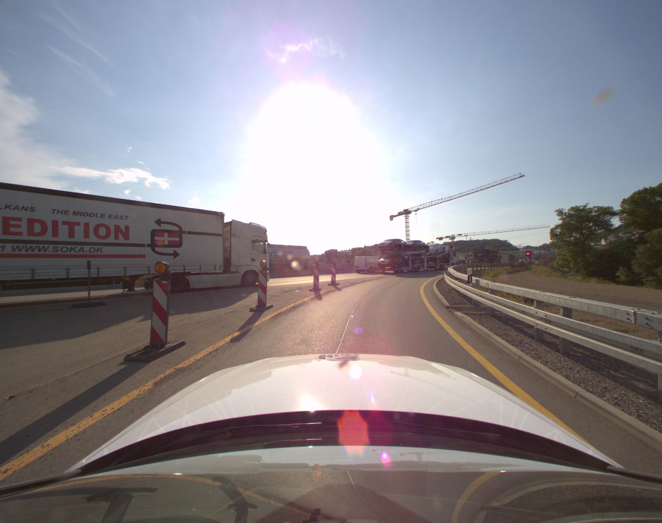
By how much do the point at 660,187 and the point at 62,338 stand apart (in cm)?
12525

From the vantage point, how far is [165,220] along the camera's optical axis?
11224 mm

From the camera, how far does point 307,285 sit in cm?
1519

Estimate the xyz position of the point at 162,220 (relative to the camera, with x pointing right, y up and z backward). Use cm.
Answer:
(-778, 178, -1115)

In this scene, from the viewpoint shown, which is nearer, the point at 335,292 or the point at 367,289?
the point at 335,292

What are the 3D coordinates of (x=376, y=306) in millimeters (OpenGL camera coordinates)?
(1329, -1492, -7998)

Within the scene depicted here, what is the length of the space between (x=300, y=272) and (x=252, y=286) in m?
10.4

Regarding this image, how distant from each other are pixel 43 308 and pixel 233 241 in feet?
23.9

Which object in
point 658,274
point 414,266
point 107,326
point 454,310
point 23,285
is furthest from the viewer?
point 658,274

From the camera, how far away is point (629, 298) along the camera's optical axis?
12209 millimetres

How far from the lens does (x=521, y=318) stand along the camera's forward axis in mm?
4556

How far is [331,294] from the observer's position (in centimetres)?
1088

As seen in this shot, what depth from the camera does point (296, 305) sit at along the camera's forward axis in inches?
332

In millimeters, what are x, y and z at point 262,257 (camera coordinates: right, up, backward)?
(-4419, 142, -14891)

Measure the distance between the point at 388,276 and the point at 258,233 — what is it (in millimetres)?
12388

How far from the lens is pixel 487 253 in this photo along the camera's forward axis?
5479cm

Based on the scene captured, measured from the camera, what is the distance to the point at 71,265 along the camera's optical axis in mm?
9097

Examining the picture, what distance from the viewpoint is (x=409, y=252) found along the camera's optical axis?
28.4 m

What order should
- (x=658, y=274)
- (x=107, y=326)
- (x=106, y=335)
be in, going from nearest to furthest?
1. (x=106, y=335)
2. (x=107, y=326)
3. (x=658, y=274)

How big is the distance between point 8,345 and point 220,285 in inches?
341

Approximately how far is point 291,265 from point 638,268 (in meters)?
102

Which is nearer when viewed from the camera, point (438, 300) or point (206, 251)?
point (438, 300)

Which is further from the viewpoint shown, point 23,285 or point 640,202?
point 640,202
